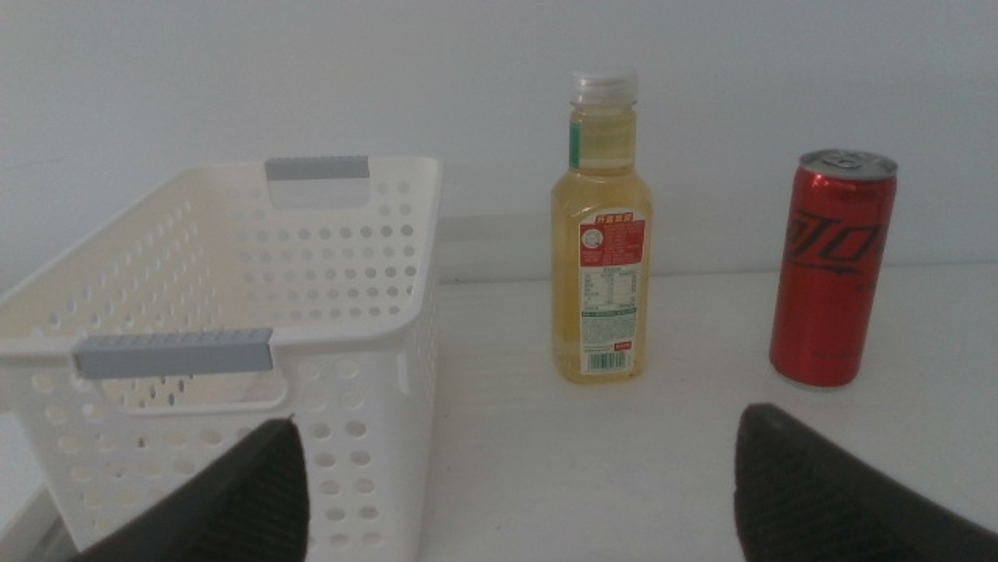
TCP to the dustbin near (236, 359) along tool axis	128 mm.
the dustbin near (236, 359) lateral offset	99 mm left.
